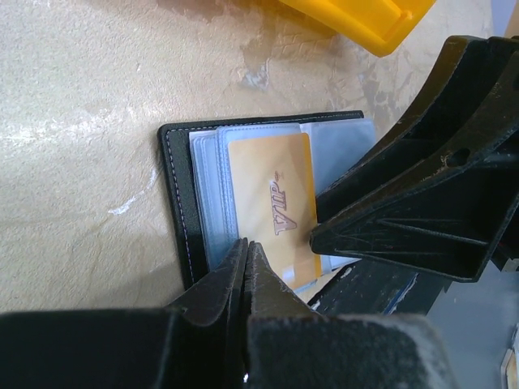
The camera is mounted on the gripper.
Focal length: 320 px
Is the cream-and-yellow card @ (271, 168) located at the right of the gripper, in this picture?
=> yes
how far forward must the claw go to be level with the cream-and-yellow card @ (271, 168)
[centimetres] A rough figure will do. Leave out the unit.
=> 4
